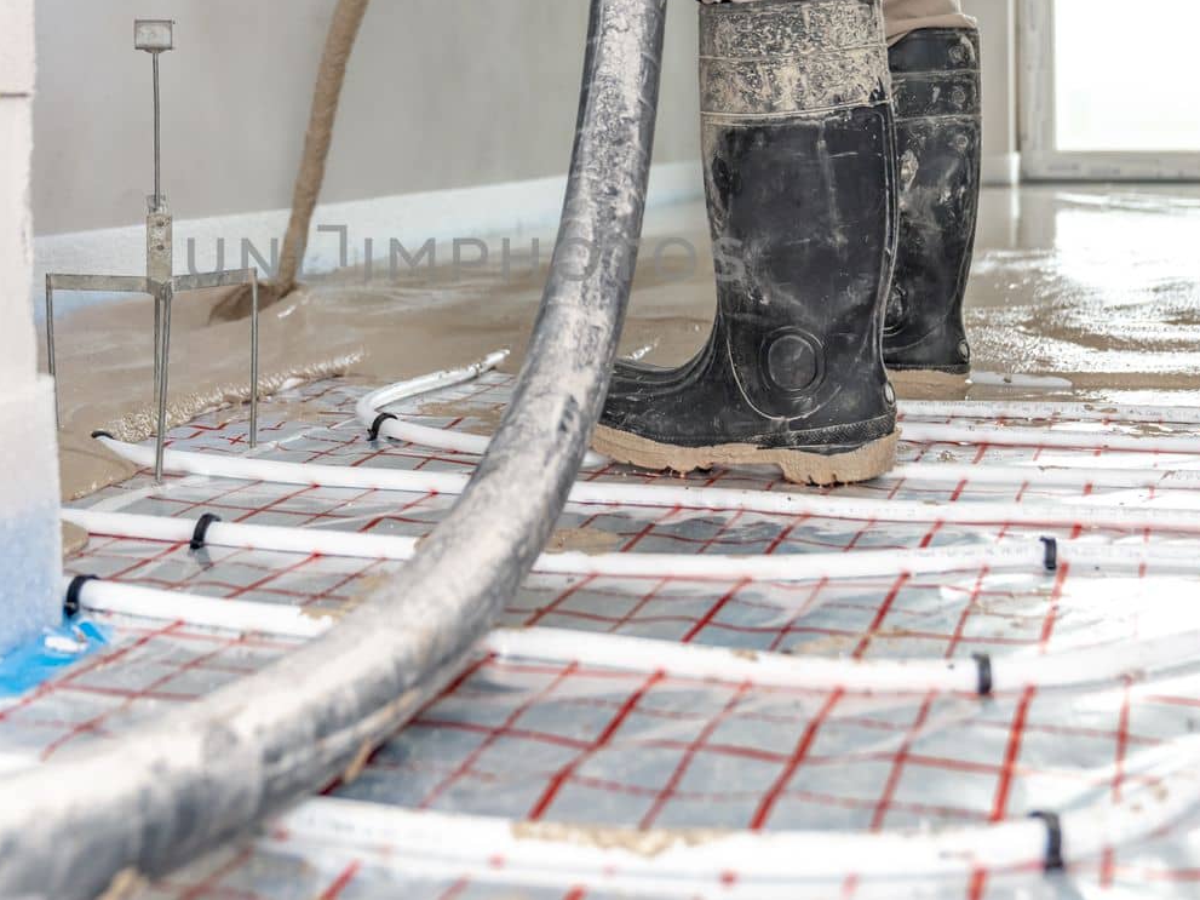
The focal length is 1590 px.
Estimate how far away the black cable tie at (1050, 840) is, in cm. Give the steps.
Edge pixels: (1042, 809), (1059, 871)
Actual size ≈ 2.9 cm
Apparent size = √((1059 − 1042)² + (871 − 809)²) = 64 px
Depth = focal length × actual size / apparent size = 1590 × 2.9 / 64 = 72.0 cm
